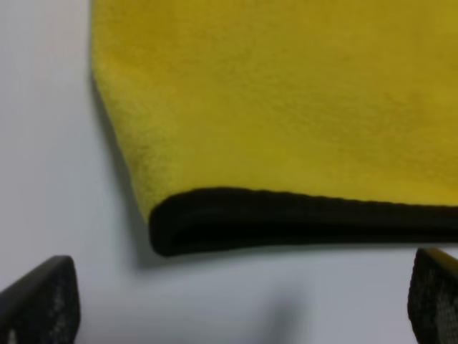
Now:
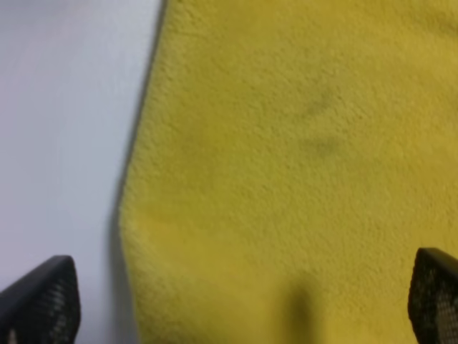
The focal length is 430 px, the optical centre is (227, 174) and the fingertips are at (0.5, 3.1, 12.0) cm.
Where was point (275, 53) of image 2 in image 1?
out of view
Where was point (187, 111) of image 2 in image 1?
out of view
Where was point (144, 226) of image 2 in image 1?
[113, 66]
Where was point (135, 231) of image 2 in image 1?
[104, 70]
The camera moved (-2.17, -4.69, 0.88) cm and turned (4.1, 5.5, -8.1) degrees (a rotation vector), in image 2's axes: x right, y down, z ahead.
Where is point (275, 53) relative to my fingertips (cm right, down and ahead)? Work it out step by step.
Same point in image 1: out of view, so can't triangulate
Depth by eye ≈ 14.4 cm
Right of the camera = (x − centre x) × depth ÷ focal length = (275 − 227) × 14.4 ÷ 430 = 1.6 cm
Down from the camera = (y − centre y) × depth ÷ focal length = (53 − 174) × 14.4 ÷ 430 = -4.1 cm
Offset = (right, down, depth) − fingertips = (1.6, -4.1, 14.4) − (0.5, 3.1, 12.0) = (1.1, -7.2, 2.4) cm
Is that point where the fingertips would close? no
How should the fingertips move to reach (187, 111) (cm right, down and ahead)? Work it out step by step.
Same point in image 1: out of view, so can't triangulate
Depth by eye ≈ 13.8 cm
Right of the camera = (x − centre x) × depth ÷ focal length = (187 − 227) × 13.8 ÷ 430 = -1.3 cm
Down from the camera = (y − centre y) × depth ÷ focal length = (111 − 174) × 13.8 ÷ 430 = -2.0 cm
Offset = (right, down, depth) − fingertips = (-1.3, -2.0, 13.8) − (0.5, 3.1, 12.0) = (-1.8, -5.1, 1.8) cm
Is that point where the fingertips would close? no
